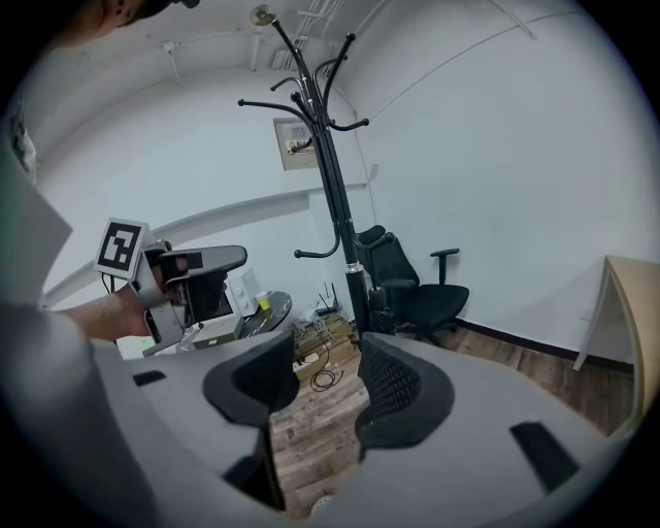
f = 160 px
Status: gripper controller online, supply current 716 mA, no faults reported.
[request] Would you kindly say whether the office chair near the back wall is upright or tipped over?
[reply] The office chair is upright.
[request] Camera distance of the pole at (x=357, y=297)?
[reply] 42cm
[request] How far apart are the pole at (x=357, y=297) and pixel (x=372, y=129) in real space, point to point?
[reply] 167cm
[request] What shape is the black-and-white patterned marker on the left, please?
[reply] Square
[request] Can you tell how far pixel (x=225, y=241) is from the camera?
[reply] 114cm
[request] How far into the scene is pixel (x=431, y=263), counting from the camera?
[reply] 121cm
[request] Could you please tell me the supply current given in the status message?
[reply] 716 mA
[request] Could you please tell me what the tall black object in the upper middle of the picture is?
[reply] It is a coat stand with several curved hooks.
